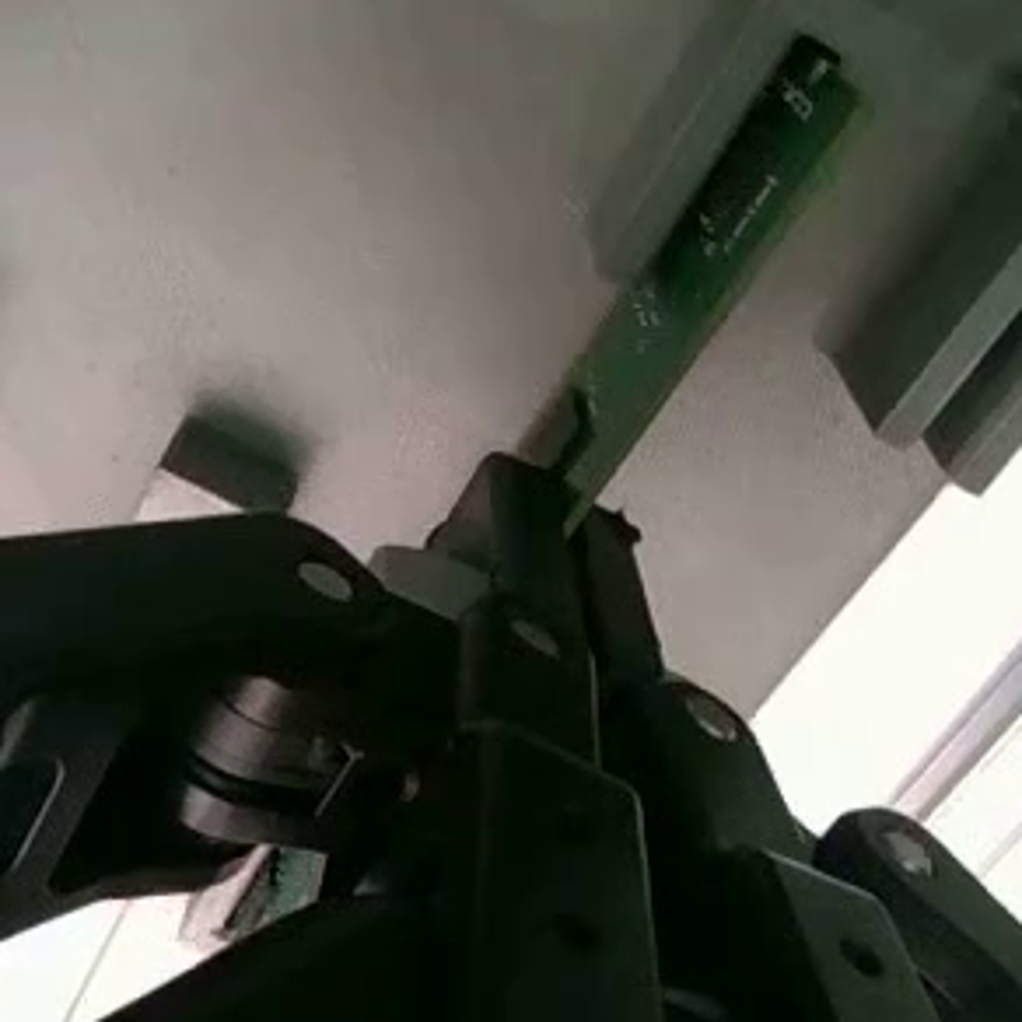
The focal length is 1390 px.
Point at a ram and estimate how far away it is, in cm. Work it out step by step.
Pixel: (705, 267)
Opposite edges: (564, 476), (842, 59)
Size in the image = sqrt((842 - 564)**2 + (476 - 59)**2) = 501 px
True size ~ 5.3 cm
Distance from the camera = focal length * true size / size in the image = 1390 * 5.3 / 501 = 14.7 cm
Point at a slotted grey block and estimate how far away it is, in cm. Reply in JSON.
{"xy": [726, 61], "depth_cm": 13.6}
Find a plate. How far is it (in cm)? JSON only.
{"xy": [204, 113], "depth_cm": 15.9}
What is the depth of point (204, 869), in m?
0.114
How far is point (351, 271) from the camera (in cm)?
16.7
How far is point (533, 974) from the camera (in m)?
0.079
